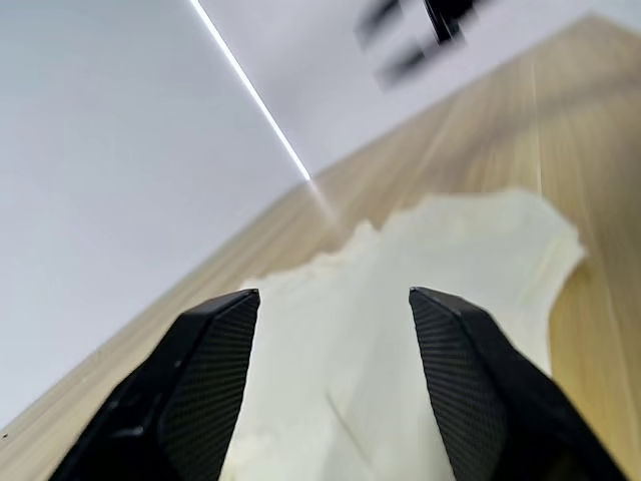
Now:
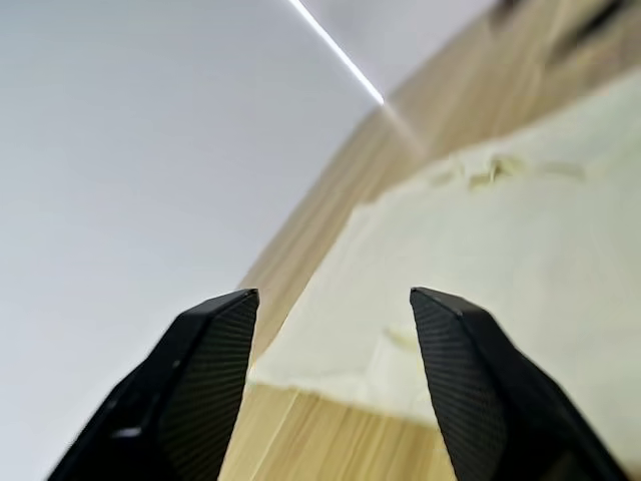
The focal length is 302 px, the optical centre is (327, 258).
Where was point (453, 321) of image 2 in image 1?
on the gripper
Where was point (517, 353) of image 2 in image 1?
on the gripper
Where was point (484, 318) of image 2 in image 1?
on the gripper
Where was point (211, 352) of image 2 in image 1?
on the gripper
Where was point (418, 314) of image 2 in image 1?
on the gripper
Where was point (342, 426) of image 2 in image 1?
out of view
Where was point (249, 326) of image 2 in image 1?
on the gripper
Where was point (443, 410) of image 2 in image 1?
on the gripper
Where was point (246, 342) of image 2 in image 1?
on the gripper
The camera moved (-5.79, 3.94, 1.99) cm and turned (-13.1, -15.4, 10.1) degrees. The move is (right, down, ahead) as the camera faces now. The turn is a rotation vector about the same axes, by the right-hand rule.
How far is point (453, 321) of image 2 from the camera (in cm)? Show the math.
In image 1: it moves with the camera, so can't triangulate
Estimated depth ~ 7.2 cm
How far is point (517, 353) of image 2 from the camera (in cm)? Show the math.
In image 1: it moves with the camera, so can't triangulate
Estimated depth ~ 6.2 cm
